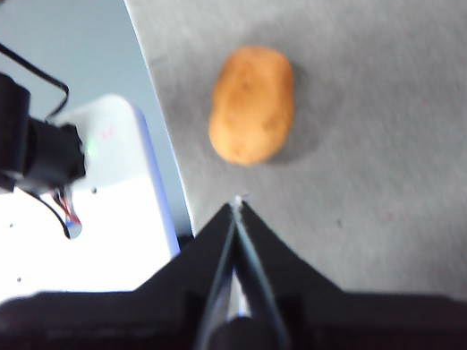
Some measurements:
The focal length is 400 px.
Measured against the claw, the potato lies right.
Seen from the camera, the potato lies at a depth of 283 mm.
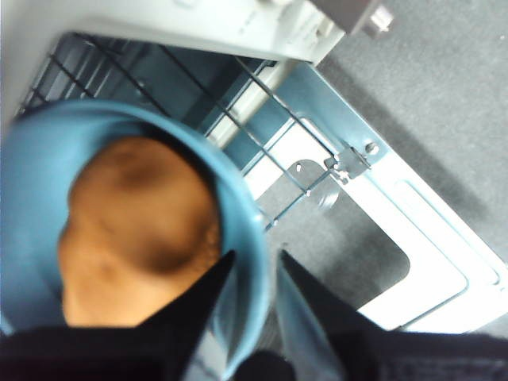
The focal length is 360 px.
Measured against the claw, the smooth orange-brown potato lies left.
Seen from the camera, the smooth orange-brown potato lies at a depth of 127 mm.
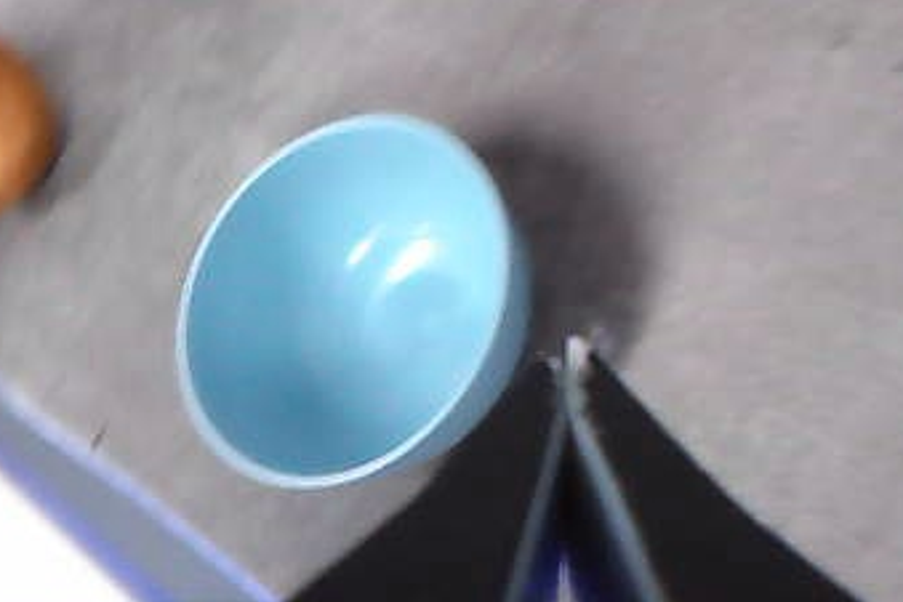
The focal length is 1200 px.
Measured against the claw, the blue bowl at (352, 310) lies left.
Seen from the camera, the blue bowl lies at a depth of 434 mm.
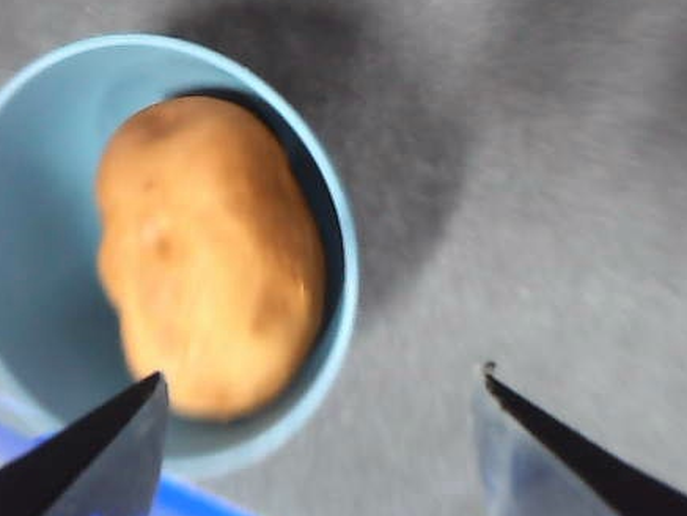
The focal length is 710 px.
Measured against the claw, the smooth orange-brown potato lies left.
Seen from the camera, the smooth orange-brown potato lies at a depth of 190 mm.
